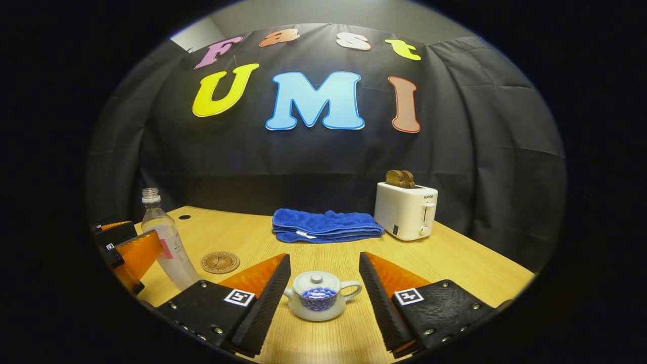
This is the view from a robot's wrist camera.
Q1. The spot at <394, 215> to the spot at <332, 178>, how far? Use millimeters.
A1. The actual distance between the spot at <394, 215> and the spot at <332, 178> is close to 279mm.

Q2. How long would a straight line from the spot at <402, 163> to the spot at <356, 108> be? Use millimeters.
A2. The spot at <356, 108> lies at a distance from the spot at <402, 163> of about 320mm.

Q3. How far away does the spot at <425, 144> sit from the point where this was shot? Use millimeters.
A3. In this image, the depth of the spot at <425, 144> is roughly 622mm.

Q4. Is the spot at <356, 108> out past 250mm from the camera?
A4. yes

